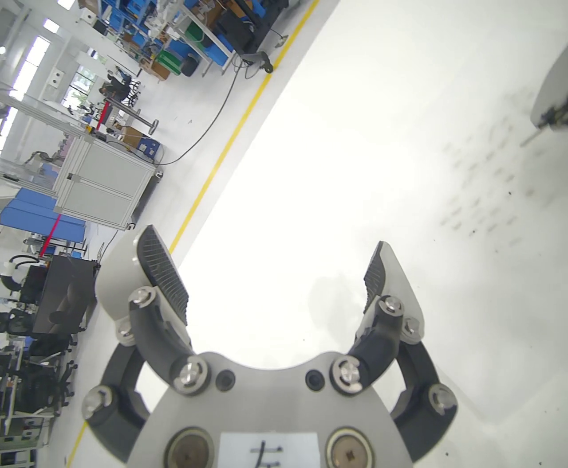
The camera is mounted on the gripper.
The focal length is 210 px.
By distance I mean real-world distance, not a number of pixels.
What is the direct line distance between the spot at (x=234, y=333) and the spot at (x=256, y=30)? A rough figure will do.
2.4 m
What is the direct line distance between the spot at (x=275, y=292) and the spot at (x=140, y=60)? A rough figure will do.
7.4 m
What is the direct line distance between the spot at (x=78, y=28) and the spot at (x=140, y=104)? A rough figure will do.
2.0 m
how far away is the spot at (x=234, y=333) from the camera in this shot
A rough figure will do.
0.3 m
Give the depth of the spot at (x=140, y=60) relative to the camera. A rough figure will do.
5.0 m
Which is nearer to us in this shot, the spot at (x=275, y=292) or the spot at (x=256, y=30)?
The spot at (x=275, y=292)
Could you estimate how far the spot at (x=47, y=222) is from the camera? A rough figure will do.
5.2 m
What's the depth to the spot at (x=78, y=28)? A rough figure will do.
4.2 m
